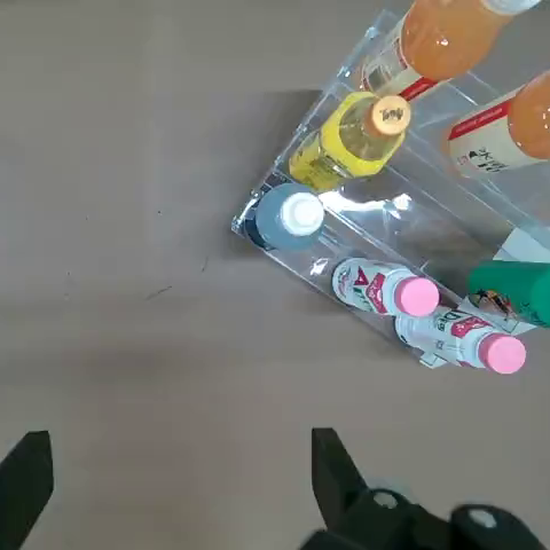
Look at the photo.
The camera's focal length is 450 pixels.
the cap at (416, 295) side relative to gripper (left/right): right
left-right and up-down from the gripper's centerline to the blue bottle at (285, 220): 77mm to the right and 77mm up
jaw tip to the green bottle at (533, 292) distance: 429mm
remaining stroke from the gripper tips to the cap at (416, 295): 283mm
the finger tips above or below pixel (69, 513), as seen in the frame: above
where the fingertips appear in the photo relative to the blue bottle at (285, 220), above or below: below
